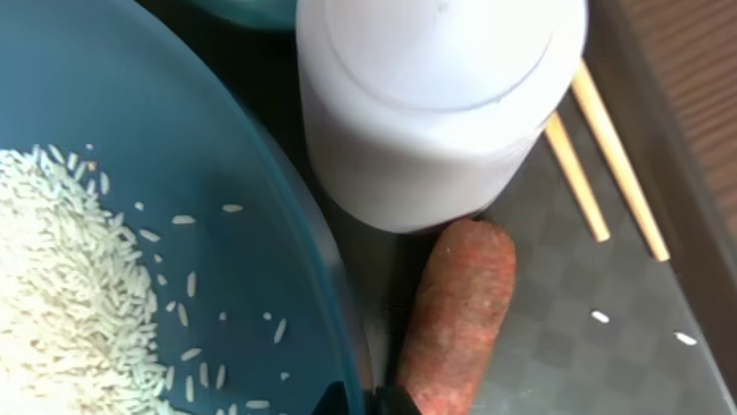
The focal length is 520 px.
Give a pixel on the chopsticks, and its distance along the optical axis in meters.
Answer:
(617, 157), 0.172 meters

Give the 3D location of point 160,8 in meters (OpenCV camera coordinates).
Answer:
(-0.075, -0.071, 0.185)

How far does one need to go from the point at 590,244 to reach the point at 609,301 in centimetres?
2.0

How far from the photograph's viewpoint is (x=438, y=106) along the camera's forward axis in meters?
0.098

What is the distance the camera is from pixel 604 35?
18.0 centimetres

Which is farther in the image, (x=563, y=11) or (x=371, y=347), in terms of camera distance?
(x=371, y=347)

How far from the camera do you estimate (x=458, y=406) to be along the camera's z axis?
0.149 meters

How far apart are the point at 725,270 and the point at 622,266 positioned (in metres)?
0.029

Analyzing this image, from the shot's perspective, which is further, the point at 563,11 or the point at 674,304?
the point at 674,304

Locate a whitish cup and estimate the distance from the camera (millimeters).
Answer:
(436,68), 98 millimeters

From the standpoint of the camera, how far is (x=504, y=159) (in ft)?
0.368

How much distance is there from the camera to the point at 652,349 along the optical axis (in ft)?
0.551

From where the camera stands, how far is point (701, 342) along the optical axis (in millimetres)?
168

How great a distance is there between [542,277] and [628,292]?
29mm

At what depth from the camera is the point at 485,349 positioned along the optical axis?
14.9 cm

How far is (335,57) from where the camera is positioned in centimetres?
10.0

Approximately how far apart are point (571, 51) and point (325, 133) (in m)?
0.054

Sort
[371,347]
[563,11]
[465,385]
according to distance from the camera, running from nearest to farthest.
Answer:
[563,11]
[465,385]
[371,347]

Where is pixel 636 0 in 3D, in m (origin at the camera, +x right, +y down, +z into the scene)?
(0.094, -0.073, 0.184)

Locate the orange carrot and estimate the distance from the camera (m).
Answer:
(460, 322), 0.147 m

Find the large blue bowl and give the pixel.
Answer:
(89, 132)
